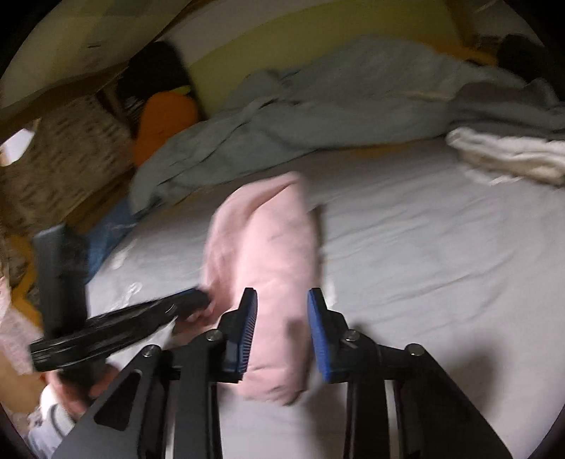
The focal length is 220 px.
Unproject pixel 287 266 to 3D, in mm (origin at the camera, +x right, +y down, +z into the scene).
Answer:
(5, 26, 199)

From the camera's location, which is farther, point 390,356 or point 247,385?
point 247,385

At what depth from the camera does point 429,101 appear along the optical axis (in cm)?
33.3

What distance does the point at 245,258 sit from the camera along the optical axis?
0.226 meters

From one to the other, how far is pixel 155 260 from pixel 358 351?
461 mm

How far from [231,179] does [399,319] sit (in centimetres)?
58.7

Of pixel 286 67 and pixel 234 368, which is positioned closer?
pixel 234 368

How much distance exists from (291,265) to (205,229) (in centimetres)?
29.3

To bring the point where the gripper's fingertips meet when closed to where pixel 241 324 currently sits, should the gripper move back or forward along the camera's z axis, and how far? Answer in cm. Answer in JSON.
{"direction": "back", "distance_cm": 4.1}

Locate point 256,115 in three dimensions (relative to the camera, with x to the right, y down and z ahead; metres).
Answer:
(-0.072, -0.346, 0.539)

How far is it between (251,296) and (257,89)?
90.8cm

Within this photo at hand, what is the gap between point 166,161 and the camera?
712 millimetres

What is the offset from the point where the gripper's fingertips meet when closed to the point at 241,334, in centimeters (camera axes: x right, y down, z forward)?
(-1.8, 0.3, -4.7)

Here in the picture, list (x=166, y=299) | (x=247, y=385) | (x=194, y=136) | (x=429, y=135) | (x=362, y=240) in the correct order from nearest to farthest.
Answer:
(x=247, y=385) < (x=166, y=299) < (x=362, y=240) < (x=429, y=135) < (x=194, y=136)

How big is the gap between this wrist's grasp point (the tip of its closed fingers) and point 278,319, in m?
0.047

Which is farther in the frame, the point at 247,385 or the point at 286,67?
the point at 286,67

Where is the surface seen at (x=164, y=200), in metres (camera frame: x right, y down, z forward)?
(-0.475, -0.154, 0.778)

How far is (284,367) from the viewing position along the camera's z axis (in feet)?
0.456

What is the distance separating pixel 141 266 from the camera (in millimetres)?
423

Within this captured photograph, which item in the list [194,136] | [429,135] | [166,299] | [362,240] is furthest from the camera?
[194,136]

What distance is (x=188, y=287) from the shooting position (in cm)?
29.9

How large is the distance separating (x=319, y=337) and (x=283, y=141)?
1.687 feet

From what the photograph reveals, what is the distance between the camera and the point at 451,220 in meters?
0.188

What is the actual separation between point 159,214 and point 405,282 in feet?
2.470

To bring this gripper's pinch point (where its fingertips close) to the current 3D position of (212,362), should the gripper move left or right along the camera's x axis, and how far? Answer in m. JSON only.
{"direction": "left", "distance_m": 0.026}

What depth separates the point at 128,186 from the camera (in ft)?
3.357

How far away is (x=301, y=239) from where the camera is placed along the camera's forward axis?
22.2cm
